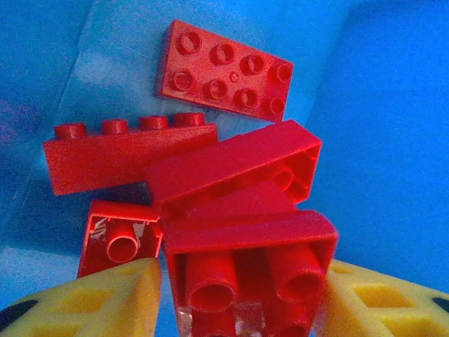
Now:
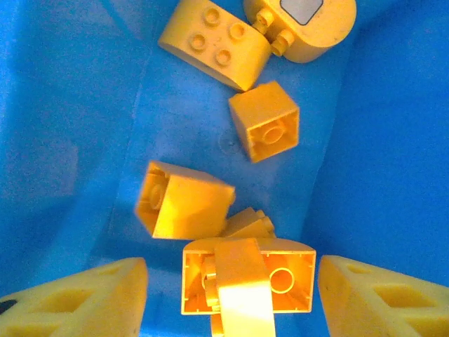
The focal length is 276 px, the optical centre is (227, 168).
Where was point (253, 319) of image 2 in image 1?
out of view
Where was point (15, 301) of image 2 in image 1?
on the gripper
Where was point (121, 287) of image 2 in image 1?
on the gripper
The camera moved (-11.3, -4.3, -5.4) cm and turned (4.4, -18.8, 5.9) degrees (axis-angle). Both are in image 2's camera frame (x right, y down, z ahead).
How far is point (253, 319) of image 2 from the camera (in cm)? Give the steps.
In image 1: out of view, so can't triangulate
Depth by eye ≈ 9.7 cm
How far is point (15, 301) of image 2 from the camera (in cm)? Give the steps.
In image 1: it moves with the camera, so can't triangulate
Depth by eye ≈ 6.4 cm
